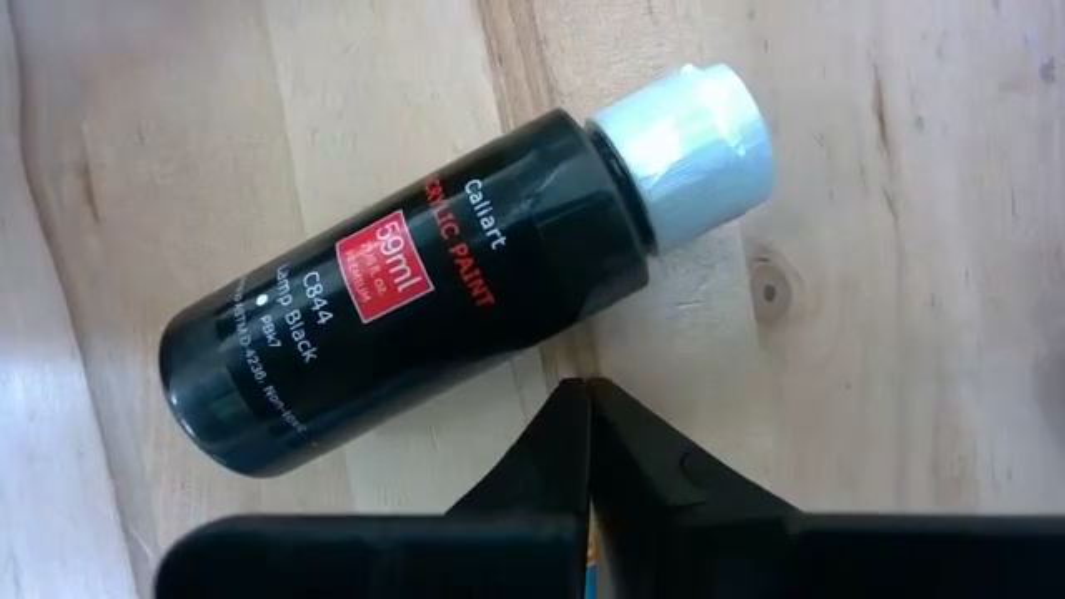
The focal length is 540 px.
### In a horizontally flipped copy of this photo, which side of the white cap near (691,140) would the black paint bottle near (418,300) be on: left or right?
right

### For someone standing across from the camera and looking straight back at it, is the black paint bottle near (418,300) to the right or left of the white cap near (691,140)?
right

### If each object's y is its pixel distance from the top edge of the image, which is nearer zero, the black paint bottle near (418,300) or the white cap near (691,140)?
the white cap

